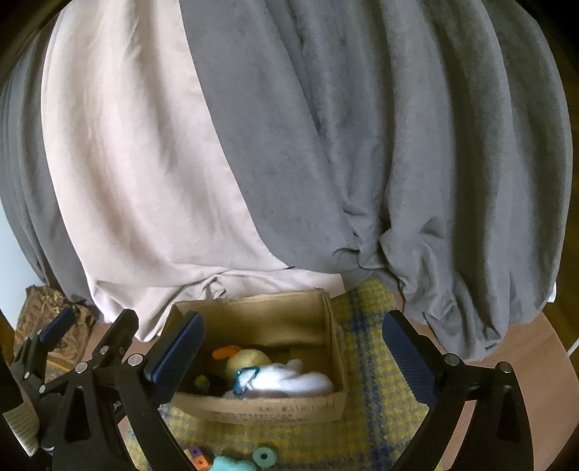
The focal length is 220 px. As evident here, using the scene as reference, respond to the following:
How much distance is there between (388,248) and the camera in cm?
32.8

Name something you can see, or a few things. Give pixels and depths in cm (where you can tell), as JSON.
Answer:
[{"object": "yellow duck plush", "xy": [248, 361], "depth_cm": 30.1}, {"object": "teal plush", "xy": [232, 464]}, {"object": "teal ring", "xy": [265, 457]}, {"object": "blue clip", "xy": [239, 387], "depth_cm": 20.9}, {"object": "cardboard box", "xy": [261, 409], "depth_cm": 19.8}]

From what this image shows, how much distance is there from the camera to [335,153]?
0.301 metres

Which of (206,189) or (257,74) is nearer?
(257,74)

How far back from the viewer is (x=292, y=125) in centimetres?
25.9

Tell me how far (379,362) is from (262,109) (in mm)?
435

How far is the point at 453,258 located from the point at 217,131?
0.511 metres

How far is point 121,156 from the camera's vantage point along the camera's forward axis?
0.960 feet

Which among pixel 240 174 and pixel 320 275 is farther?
pixel 320 275

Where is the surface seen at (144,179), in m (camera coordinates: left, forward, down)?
(0.245, 0.298, -0.114)

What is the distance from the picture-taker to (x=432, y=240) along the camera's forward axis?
1.216 feet

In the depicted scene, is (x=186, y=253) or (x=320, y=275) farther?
(x=320, y=275)

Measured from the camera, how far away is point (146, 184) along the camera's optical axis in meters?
0.303

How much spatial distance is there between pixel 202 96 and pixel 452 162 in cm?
45.7

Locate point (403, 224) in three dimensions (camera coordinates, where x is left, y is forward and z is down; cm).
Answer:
(-15.5, 28.6, -3.5)

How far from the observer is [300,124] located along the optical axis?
257 millimetres

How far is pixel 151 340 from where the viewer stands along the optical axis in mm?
427

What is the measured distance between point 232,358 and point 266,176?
28.8 centimetres
